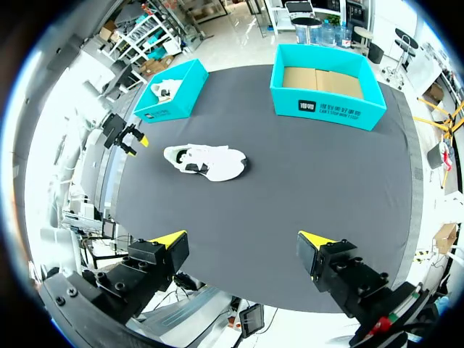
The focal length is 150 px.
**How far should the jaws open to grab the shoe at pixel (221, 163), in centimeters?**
9.9 cm

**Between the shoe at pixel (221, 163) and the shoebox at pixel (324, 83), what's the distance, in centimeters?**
52.6 cm

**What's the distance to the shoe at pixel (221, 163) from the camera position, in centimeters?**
46.6 cm

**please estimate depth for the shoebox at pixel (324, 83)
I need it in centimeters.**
47.1 cm

